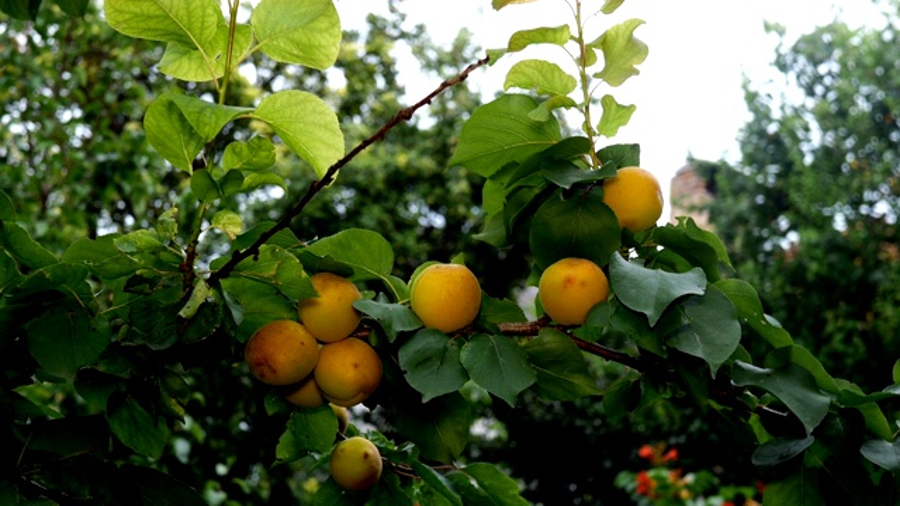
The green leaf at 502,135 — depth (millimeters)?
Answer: around 857mm
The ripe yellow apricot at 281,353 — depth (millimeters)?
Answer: around 794mm
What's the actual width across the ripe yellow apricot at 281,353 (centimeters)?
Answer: around 4.5cm
